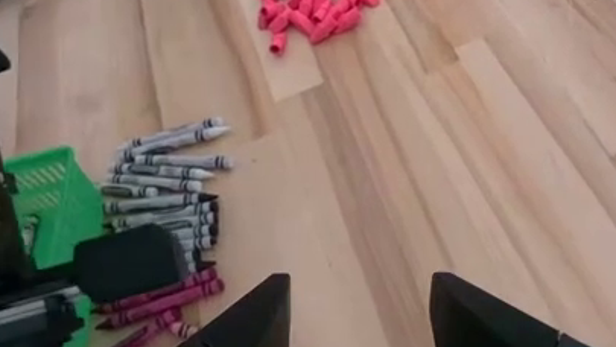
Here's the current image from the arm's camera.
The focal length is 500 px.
the grey crayon seen at (168, 184) L/R of the fingertips = left
lateral gap from the gripper to the maroon crayon seen at (206, 276) (m; use signs: + is right) = -0.084
the maroon crayon seen at (206, 276) along-axis offset from the gripper tips (m) = 0.192
the grey crayon seen at (168, 184) forward separation from the gripper tips along the tool axis (m) = 0.250
